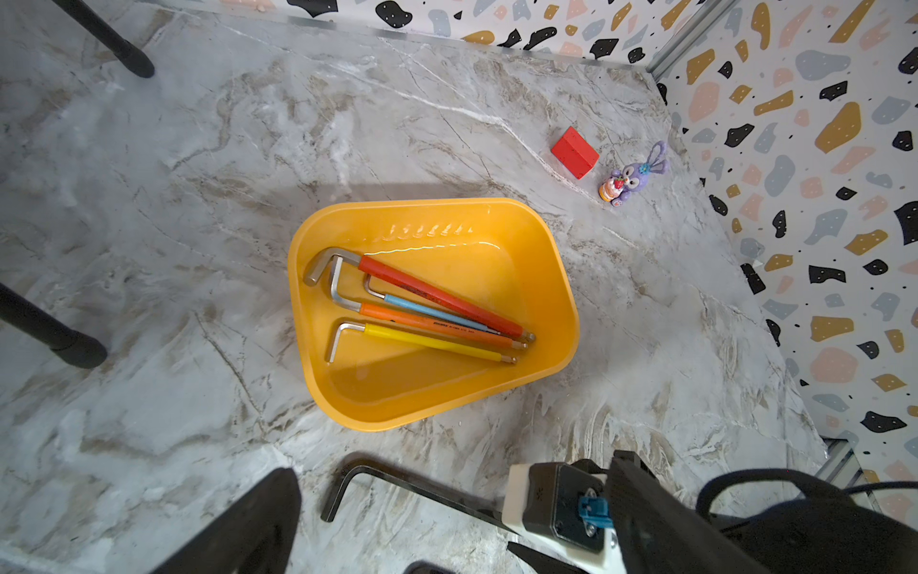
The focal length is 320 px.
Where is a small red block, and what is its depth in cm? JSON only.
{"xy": [572, 150], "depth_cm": 43.5}
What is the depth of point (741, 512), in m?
0.406
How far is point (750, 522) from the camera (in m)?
0.123
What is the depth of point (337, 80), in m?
0.354
